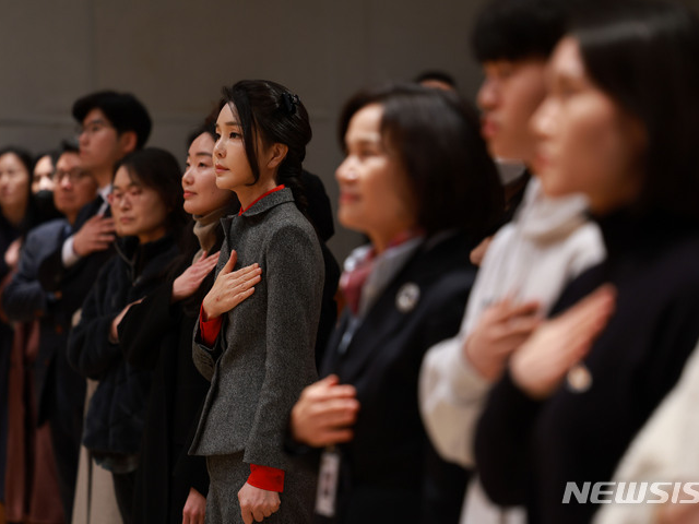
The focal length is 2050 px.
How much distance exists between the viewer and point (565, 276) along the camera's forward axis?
8.77 feet

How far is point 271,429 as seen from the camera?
15.6ft

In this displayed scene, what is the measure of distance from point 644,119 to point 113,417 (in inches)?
175

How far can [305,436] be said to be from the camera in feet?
11.3

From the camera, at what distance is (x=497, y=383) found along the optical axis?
2.59 metres

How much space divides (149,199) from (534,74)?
13.3 feet

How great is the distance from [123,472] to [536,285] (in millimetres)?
4082

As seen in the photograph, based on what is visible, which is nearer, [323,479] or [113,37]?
[323,479]

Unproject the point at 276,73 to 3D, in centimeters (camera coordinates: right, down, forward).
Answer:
(-37, -96, 1042)

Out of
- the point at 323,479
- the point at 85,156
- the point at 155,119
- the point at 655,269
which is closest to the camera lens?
the point at 655,269

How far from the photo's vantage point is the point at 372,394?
10.6 ft

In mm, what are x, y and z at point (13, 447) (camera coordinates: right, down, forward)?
(-1593, 878, 9722)

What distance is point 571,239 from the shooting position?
270 cm

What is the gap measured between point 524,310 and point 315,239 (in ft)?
7.80

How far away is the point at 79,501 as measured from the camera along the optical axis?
24.2 feet

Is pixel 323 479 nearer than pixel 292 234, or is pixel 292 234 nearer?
pixel 323 479

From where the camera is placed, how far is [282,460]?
188 inches

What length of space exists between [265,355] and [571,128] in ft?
8.61

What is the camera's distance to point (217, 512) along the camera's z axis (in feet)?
16.8

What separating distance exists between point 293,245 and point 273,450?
0.50 m

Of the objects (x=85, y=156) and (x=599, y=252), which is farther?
(x=85, y=156)

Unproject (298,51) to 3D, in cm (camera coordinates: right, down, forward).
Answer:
(-26, -107, 1044)

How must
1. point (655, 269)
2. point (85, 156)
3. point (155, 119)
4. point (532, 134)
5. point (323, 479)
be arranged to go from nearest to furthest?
point (655, 269) < point (532, 134) < point (323, 479) < point (85, 156) < point (155, 119)
